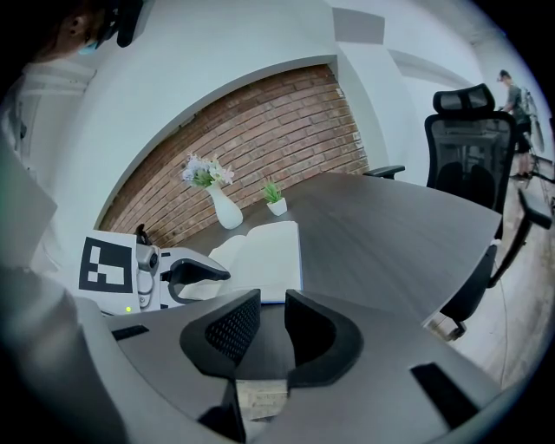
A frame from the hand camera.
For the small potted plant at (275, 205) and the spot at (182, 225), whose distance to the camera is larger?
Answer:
The spot at (182, 225)
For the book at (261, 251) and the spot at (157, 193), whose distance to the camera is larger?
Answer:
The spot at (157, 193)
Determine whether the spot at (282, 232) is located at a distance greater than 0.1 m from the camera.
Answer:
Yes
